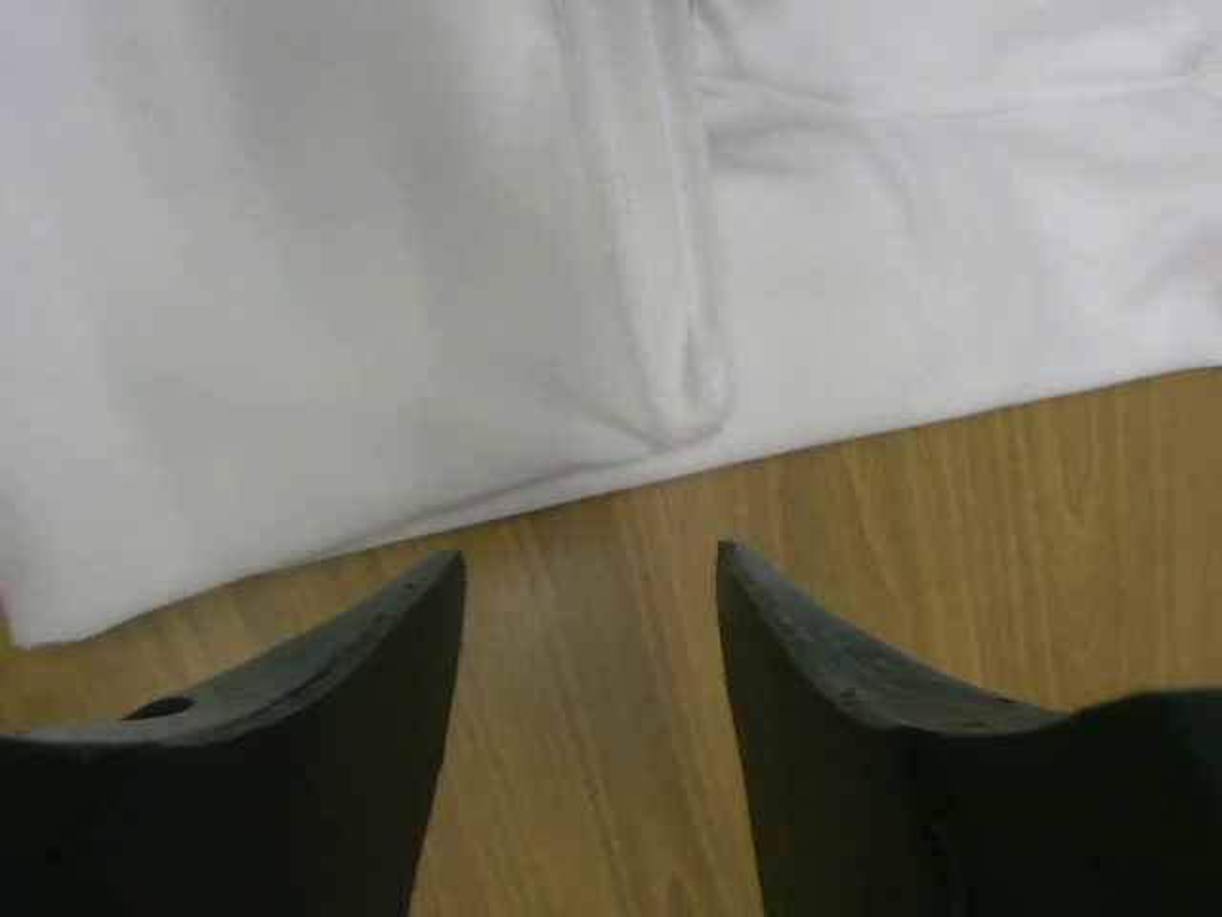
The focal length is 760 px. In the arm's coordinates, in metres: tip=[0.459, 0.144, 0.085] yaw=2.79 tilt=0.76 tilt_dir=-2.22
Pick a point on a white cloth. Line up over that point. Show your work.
White cloth: at (367, 272)
Where the gripper would land: (541, 507)
Error right in the image ≈ -0.040 m
Error up in the image ≈ 0.061 m
Image right, in the arm's axes = (cos(yaw), sin(yaw)) = (cos(2.79), sin(2.79)) = (-0.939, 0.344)
Image up, in the arm's axes = (-sin(yaw), cos(yaw)) = (-0.344, -0.939)
Move = error right × image right + error up × image up = -0.040 × (-0.939, 0.344) + 0.061 × (-0.344, -0.939) = (0.017, -0.071) m
New position = tip + move = (0.459, 0.144) + (0.017, -0.071) = (0.476, 0.073) m
Distance to move = √(0.017² + (-0.071)²) = 0.073 m
Lined up to begin with (within 0.02 m)? 0.073 ≥ 0.02, so no
